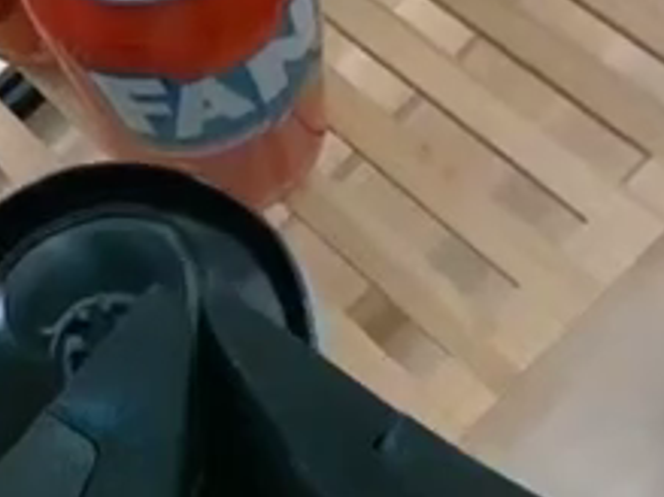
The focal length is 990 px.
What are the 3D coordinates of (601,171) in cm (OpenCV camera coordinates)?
(7.3, -2.3, 30.0)

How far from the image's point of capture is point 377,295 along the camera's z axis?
289 mm

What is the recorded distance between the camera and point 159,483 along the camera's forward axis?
6.5 cm

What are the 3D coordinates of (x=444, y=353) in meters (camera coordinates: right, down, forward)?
(0.028, 0.028, 0.284)

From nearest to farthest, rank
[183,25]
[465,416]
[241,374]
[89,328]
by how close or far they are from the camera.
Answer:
[241,374] → [89,328] → [183,25] → [465,416]

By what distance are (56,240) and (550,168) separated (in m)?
0.196

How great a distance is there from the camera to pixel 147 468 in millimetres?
66

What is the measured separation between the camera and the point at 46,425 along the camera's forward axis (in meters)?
0.071

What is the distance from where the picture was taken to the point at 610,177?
0.300 m

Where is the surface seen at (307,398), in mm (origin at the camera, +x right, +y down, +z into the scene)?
(-2, 12, 80)

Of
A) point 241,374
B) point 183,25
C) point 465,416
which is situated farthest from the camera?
point 465,416

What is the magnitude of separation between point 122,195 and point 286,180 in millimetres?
143

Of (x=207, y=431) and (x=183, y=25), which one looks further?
(x=183, y=25)

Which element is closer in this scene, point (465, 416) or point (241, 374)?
point (241, 374)

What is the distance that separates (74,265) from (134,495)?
0.228 ft

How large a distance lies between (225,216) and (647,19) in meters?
0.217

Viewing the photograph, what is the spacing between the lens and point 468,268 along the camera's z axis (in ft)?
0.956

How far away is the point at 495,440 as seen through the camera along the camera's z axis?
44.2 centimetres

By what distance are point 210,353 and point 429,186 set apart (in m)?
0.210

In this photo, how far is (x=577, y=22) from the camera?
12.39 inches

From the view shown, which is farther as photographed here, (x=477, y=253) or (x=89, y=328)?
(x=477, y=253)

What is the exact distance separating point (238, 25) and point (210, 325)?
0.108 metres

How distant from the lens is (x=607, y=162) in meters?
0.302
